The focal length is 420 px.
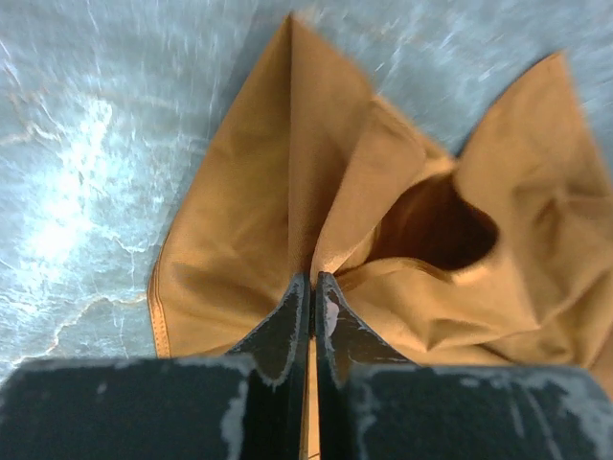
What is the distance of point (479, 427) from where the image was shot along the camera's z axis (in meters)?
0.030

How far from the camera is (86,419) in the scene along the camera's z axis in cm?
3.1

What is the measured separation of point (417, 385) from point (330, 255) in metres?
0.121

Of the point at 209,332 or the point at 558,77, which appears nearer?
the point at 209,332

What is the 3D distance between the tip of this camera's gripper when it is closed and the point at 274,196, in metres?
0.106

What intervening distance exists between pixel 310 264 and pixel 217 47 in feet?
0.455

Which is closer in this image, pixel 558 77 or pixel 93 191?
pixel 93 191

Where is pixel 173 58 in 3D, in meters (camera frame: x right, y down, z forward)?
(-0.069, -0.089, 0.216)

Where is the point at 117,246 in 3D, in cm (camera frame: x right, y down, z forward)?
(-10.5, 0.9, 23.2)

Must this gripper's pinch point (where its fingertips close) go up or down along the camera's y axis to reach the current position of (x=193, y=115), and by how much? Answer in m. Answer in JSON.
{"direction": "up", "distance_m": 0.081}

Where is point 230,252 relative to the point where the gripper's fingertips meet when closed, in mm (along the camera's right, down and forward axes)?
(-47, -6, 97)

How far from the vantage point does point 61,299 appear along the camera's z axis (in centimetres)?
23.0

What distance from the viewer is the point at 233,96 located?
0.754ft

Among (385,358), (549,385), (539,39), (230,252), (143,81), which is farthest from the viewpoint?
(539,39)

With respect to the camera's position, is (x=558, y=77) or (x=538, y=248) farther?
(x=538, y=248)

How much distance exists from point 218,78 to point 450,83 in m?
0.149

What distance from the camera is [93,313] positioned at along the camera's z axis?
23.7 centimetres

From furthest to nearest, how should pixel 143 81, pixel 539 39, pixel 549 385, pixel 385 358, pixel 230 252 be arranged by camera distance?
pixel 539 39 > pixel 230 252 > pixel 143 81 > pixel 385 358 > pixel 549 385

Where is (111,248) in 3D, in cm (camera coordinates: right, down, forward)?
(-10.7, 1.0, 23.1)

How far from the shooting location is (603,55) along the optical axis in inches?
11.84

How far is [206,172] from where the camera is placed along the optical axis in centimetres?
23.2

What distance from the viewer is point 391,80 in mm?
255

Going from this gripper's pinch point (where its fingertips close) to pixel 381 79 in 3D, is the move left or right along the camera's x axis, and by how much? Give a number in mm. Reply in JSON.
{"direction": "right", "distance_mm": 44}

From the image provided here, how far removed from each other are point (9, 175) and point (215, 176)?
0.100 m

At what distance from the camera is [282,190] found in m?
0.246
